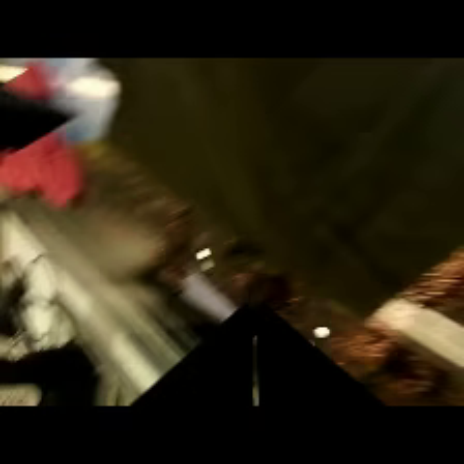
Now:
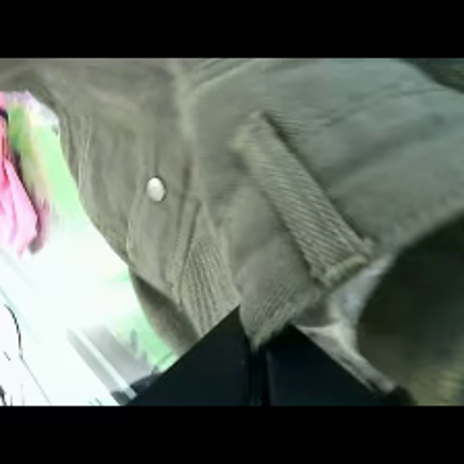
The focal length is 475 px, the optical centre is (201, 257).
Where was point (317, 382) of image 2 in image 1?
on the gripper
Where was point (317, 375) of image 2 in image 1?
on the gripper
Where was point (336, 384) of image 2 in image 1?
on the gripper
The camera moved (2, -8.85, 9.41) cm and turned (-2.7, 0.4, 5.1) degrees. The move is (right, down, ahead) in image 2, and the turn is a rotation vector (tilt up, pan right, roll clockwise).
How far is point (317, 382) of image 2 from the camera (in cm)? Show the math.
In image 1: it moves with the camera, so can't triangulate
Depth by eye ~ 10.8 cm
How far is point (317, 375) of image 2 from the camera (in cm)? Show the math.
In image 1: it moves with the camera, so can't triangulate
Depth by eye ~ 11.0 cm
